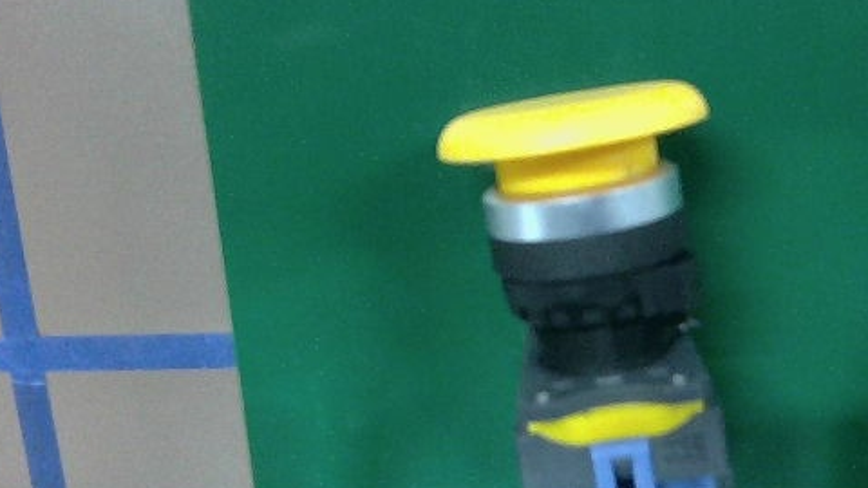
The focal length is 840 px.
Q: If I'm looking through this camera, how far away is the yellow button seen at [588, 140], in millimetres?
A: 121 mm
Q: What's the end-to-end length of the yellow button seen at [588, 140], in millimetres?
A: 38 mm
